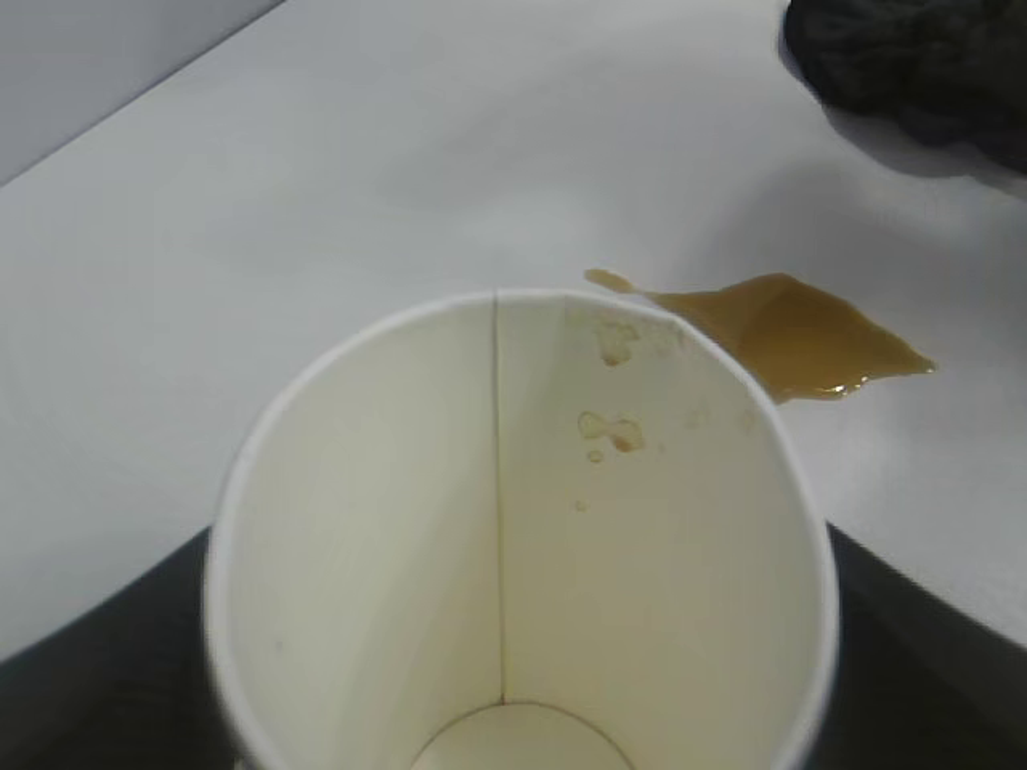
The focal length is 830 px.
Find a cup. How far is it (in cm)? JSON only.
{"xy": [514, 563], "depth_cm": 14.4}
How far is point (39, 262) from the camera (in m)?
0.280
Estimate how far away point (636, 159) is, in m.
0.298
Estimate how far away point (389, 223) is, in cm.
28.6
